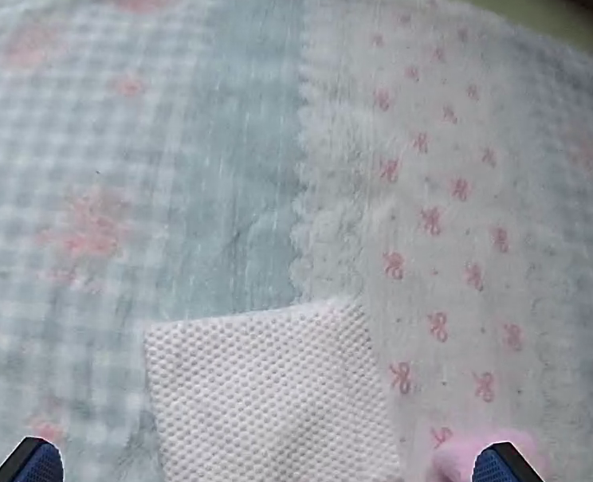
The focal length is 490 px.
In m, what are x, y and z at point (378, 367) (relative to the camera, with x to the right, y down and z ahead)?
(0.041, 0.061, 0.233)

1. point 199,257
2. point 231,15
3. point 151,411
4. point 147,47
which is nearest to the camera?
point 151,411

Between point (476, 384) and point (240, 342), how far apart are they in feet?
0.406

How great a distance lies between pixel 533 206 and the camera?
0.297m

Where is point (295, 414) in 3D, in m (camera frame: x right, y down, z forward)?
(0.000, 0.078, 0.213)

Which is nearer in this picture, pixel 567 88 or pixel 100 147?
pixel 100 147

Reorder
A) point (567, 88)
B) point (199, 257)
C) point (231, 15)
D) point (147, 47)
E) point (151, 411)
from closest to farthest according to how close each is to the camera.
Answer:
point (151, 411), point (199, 257), point (147, 47), point (231, 15), point (567, 88)

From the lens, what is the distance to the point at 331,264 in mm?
255

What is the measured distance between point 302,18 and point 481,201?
184mm

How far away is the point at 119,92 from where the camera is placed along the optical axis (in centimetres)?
28.7

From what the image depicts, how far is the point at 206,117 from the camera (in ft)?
0.940

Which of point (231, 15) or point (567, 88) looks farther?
point (567, 88)

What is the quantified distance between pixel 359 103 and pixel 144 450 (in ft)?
0.792

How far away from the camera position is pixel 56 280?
0.743 ft

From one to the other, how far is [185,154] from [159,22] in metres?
0.124

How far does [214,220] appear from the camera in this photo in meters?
0.256

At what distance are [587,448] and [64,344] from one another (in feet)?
0.944

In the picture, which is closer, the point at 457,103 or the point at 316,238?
the point at 316,238

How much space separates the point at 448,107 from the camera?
323 millimetres

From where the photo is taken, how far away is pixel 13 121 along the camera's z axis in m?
0.266

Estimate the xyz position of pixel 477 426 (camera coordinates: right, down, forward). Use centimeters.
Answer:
(9.4, 9.2, 22.6)

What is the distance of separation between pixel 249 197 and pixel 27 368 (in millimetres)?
145

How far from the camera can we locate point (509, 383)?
0.239m
